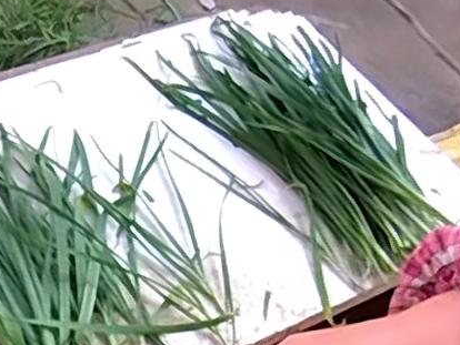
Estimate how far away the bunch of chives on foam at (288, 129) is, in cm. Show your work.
Edges: (214, 18), (431, 230)
Actual size ≈ 30.5 cm
Size in the image = sqrt((431 - 214)^2 + (230 - 18)^2) = 303 px
Focal length ≈ 690 px
Distance = focal length * actual size / size in the image = 690 * 30.5 / 303 = 69.5 cm
